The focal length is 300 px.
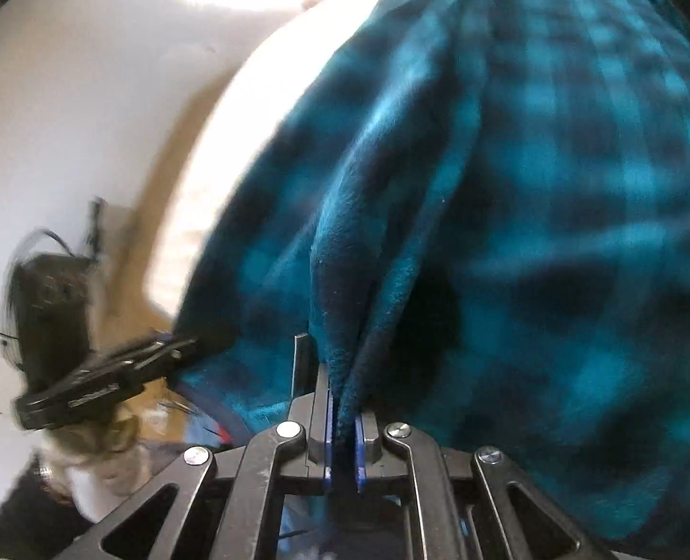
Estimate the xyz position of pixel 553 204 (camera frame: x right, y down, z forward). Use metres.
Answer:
(0.093, -0.035, 0.106)

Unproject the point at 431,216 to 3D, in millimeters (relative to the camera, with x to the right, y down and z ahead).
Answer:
(34, -25, 113)

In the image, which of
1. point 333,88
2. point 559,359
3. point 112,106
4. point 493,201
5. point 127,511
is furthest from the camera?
point 112,106

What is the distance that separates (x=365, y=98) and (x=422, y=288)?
0.120m

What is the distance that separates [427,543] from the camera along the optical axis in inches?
1.50

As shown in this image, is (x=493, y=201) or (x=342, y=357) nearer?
(x=342, y=357)

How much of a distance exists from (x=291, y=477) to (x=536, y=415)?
0.095 m

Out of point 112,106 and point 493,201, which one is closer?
point 493,201

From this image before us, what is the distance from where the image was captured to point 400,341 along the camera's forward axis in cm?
13.1

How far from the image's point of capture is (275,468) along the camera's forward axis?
60 millimetres

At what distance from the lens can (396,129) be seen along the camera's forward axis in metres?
0.111

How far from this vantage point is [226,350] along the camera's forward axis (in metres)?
0.185

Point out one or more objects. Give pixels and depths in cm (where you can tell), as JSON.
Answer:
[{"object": "white wall", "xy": [45, 104]}, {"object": "tan strip", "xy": [160, 200], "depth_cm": 155.4}]

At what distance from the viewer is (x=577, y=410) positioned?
82 millimetres

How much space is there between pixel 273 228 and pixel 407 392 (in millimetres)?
124

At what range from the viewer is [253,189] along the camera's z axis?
0.597 feet

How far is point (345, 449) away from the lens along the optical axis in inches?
3.32

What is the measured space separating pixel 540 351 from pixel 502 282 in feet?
0.108
